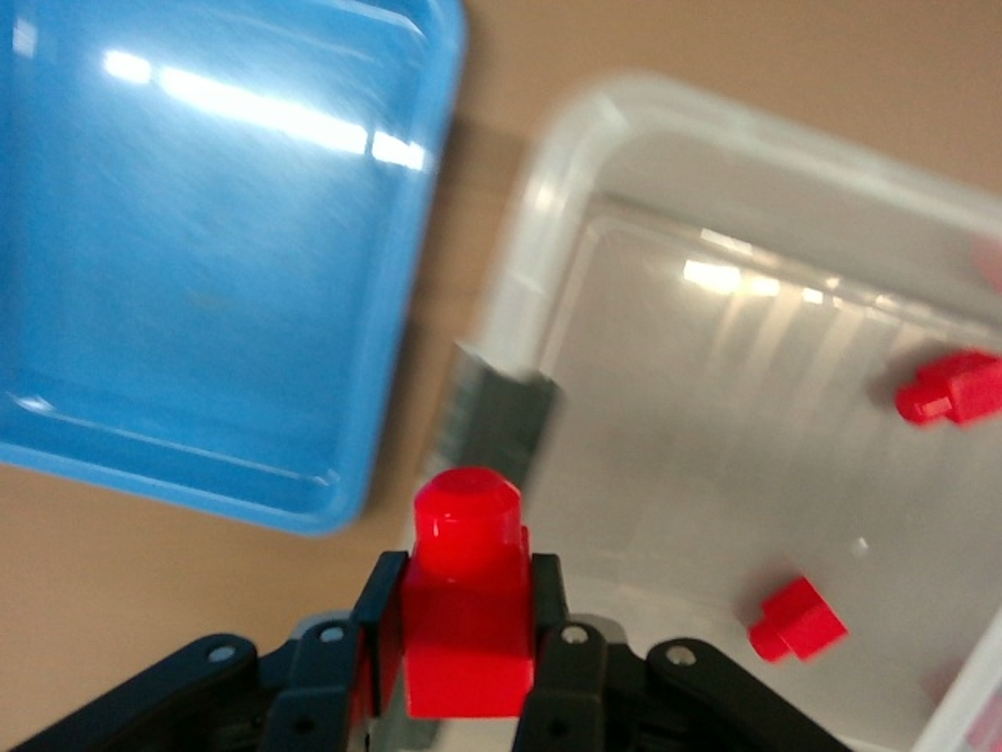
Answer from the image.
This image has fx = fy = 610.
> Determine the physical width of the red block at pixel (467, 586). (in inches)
Somewhere near 1.2 inches.
